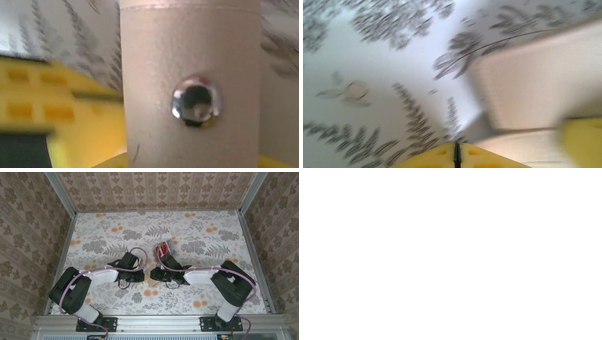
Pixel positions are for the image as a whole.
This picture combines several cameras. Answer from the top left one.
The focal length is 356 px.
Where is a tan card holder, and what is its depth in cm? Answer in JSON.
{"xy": [190, 54], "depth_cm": 4.9}
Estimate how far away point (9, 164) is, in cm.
9.7
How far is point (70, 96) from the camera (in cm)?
12.5
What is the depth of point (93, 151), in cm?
11.4
